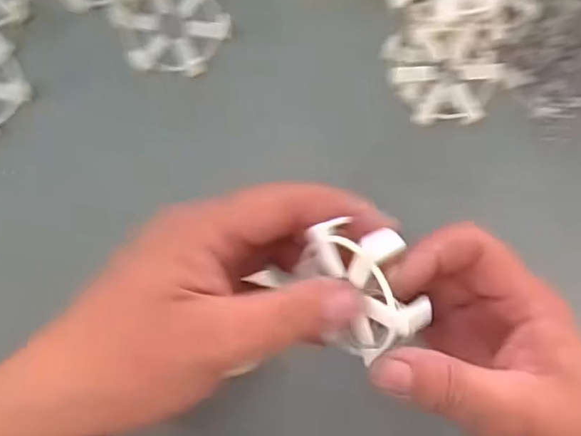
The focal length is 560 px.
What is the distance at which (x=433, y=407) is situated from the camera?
20.6 cm

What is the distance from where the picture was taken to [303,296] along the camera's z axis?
212 millimetres

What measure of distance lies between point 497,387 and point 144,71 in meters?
0.243

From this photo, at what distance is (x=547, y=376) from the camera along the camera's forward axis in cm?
21.4

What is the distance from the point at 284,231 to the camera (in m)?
0.226

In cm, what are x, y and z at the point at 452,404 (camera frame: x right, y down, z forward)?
(6.1, 7.0, 20.5)

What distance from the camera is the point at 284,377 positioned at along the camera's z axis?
333mm

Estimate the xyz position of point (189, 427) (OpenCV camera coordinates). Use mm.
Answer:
(-55, 114, 306)

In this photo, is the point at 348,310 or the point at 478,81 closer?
the point at 348,310

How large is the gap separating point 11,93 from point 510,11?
0.278 metres

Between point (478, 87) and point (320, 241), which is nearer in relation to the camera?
point (320, 241)

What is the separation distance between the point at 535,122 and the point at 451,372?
0.194 m

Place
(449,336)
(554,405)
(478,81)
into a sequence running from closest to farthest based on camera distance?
1. (554,405)
2. (449,336)
3. (478,81)

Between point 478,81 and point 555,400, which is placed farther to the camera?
point 478,81

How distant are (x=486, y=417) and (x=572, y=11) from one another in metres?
0.248

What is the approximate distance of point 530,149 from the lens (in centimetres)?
33.9

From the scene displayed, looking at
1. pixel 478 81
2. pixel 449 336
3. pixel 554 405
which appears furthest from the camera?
pixel 478 81

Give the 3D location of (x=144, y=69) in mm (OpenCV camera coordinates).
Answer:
(-79, -81, 319)

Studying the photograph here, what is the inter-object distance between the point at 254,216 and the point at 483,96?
17.0 centimetres

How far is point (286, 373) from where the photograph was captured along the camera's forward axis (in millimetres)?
334

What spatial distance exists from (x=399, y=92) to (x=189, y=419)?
0.709 ft

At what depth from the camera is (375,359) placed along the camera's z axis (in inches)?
8.45

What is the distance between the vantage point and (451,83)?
0.318m
